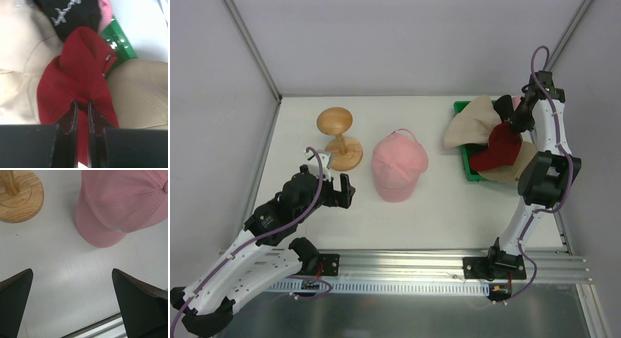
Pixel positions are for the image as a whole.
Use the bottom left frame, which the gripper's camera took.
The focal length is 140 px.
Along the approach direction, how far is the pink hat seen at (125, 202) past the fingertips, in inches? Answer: approximately 3.9 in
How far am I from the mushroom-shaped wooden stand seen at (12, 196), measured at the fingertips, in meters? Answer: approximately 0.287 m
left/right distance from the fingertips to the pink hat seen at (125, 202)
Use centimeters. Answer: right by 7.4 cm
